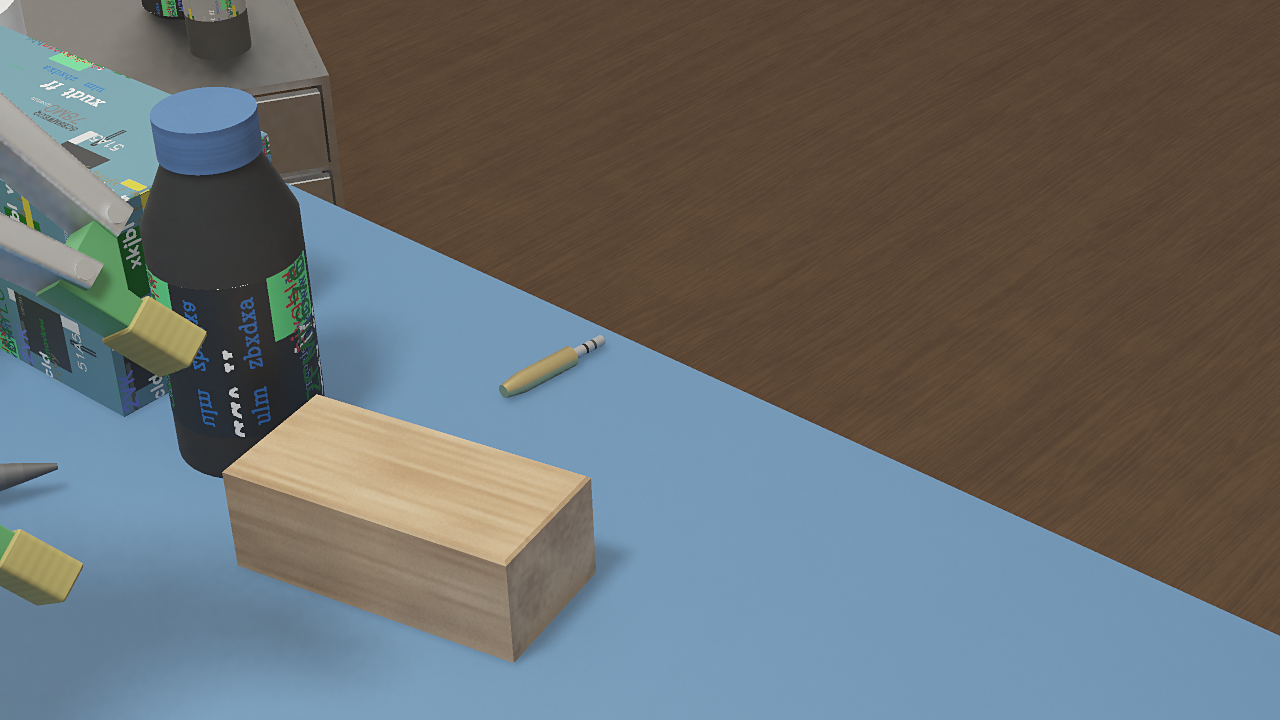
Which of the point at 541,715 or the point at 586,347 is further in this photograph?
the point at 586,347

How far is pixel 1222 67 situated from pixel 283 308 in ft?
8.634

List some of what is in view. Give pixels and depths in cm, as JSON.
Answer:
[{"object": "block", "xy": [413, 525], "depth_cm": 56.2}, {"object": "plug", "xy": [547, 368], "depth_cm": 67.8}]

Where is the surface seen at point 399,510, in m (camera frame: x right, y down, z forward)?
(-0.064, 0.040, 0.567)

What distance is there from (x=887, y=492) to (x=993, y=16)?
2.696 meters

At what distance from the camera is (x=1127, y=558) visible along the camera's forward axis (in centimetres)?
209.9

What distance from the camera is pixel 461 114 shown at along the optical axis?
117.82 inches

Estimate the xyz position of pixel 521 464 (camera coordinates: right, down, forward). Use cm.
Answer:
(-3.2, 2.9, 58.4)

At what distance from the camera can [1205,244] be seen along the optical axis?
2.618 metres

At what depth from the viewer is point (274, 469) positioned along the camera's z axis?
1.920ft

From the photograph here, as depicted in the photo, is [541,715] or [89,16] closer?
[541,715]

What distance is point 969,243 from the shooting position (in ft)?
8.656

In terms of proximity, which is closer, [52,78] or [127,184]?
[127,184]

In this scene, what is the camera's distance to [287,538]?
1.924 ft

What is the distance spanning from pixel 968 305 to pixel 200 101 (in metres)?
1.976

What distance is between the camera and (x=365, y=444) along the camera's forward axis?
23.39 inches

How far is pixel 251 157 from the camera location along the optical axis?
0.601 m

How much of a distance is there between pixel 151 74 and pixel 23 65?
1345 mm
